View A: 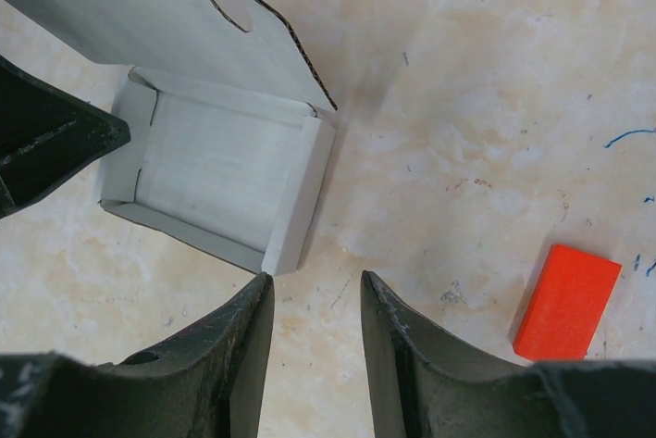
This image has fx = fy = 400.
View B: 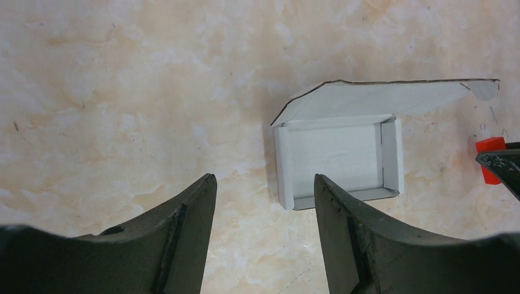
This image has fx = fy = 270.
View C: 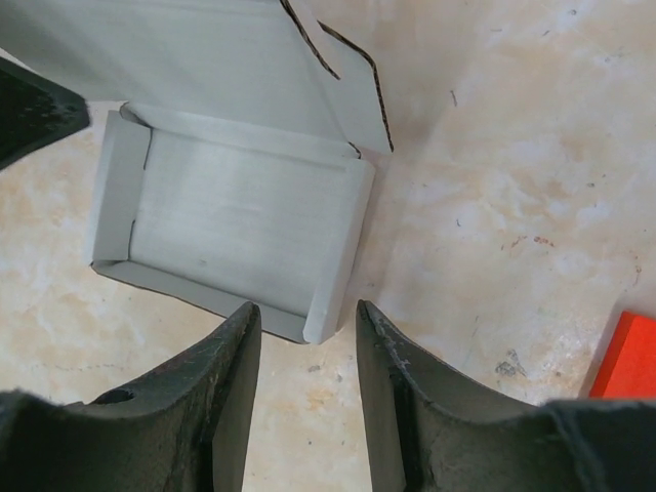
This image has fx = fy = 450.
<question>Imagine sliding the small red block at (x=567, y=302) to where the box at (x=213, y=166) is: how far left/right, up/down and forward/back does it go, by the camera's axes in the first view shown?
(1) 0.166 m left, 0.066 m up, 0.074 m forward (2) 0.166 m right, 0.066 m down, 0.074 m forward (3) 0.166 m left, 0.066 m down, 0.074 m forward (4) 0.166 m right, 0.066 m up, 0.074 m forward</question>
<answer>1</answer>
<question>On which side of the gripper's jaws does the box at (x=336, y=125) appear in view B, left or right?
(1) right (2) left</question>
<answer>1</answer>
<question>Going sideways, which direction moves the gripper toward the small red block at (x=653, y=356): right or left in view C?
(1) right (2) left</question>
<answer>1</answer>
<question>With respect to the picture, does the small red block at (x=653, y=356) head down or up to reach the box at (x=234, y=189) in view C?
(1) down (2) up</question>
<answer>2</answer>
